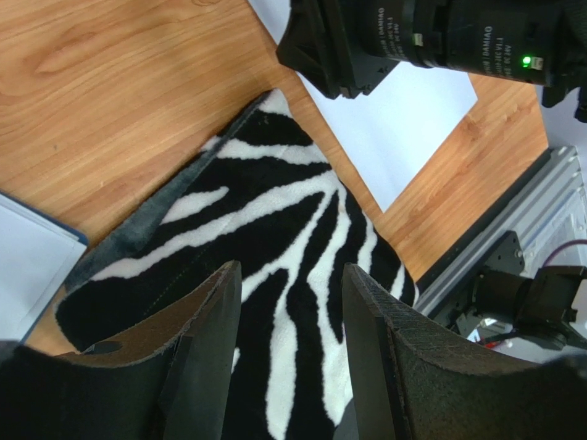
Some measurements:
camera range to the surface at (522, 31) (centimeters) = 17
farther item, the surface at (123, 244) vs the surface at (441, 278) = surface at (441, 278)
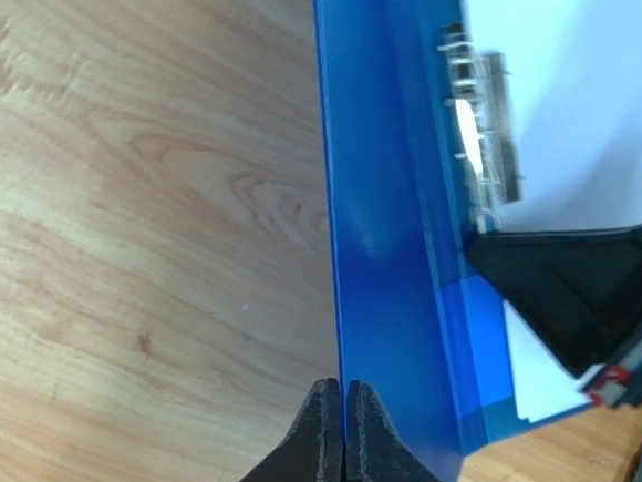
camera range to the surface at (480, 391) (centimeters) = 36
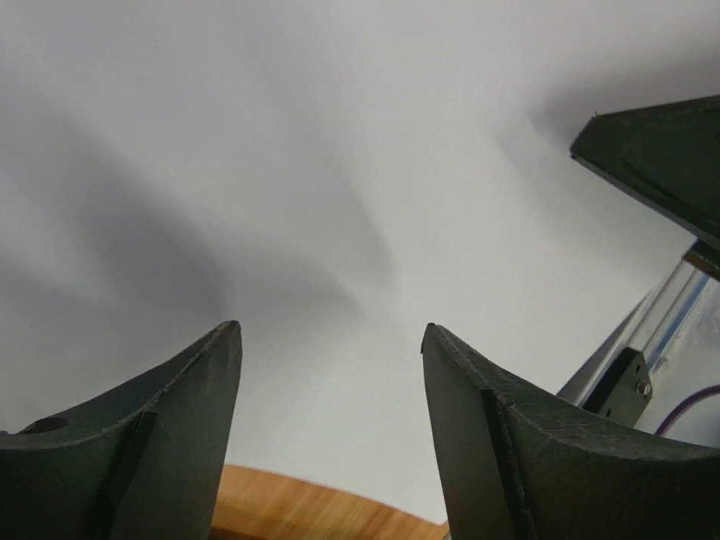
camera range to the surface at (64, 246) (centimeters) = 12
